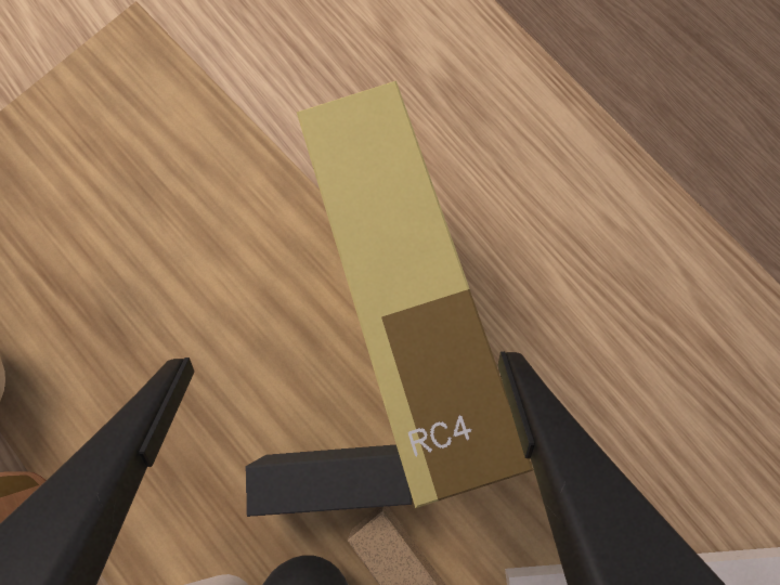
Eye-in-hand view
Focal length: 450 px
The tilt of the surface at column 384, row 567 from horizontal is 0 degrees.
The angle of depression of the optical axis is 80 degrees.
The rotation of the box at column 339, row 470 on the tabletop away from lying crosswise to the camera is 5 degrees.
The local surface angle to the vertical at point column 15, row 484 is 7 degrees.
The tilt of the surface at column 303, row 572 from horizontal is 66 degrees.
